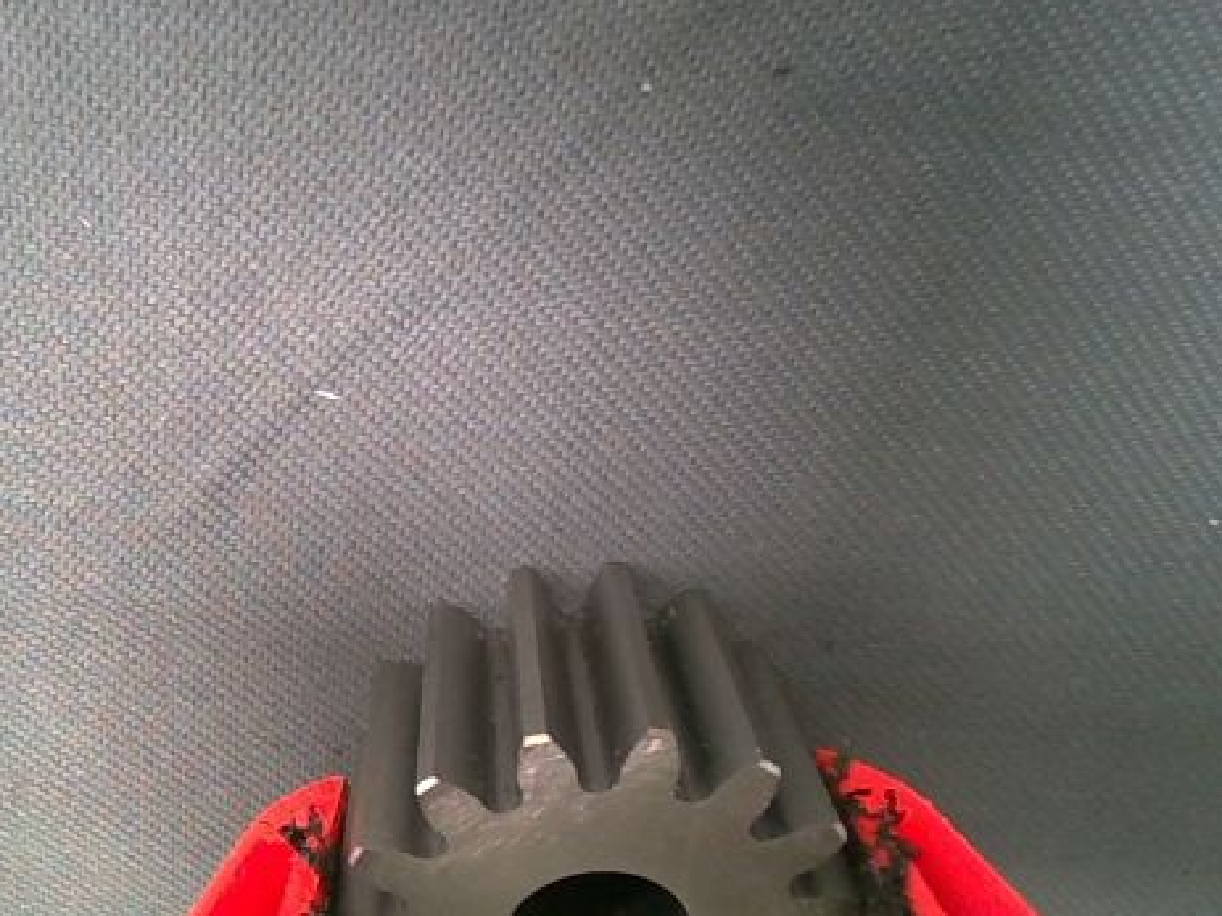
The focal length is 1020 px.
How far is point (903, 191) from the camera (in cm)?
8.2
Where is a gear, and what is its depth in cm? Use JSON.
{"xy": [592, 846], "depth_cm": 7.4}
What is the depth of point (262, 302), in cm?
8.5
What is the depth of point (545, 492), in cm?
9.3
